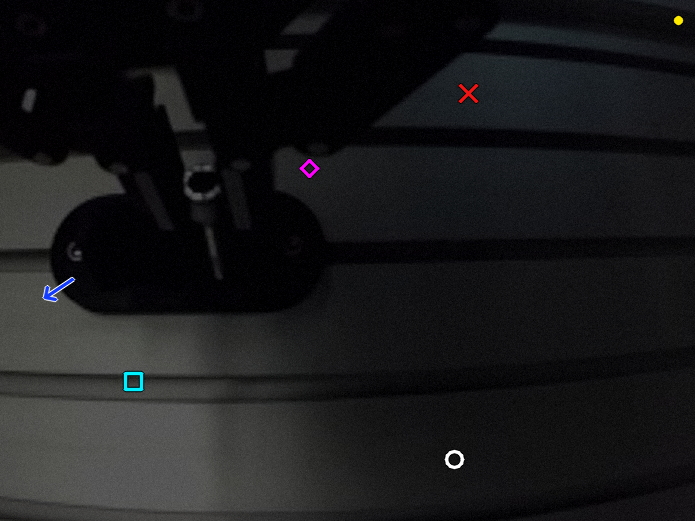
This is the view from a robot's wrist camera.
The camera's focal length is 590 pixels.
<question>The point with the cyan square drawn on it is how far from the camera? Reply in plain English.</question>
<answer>Estimated at 20.5 cm.</answer>
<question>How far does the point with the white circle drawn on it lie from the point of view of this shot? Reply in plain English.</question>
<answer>Approximately 20.2 cm.</answer>
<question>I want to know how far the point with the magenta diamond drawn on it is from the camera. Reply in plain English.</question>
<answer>Its depth is about 23.1 cm.</answer>
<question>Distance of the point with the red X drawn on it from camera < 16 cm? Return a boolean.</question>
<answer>False</answer>
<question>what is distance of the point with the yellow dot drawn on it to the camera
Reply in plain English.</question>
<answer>I'd estimate 26.8 cm.</answer>
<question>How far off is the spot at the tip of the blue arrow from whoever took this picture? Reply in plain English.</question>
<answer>20.7 cm from the camera.</answer>
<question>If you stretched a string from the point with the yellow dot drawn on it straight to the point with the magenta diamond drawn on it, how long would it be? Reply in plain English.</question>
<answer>That's roughly 22.5 cm.</answer>
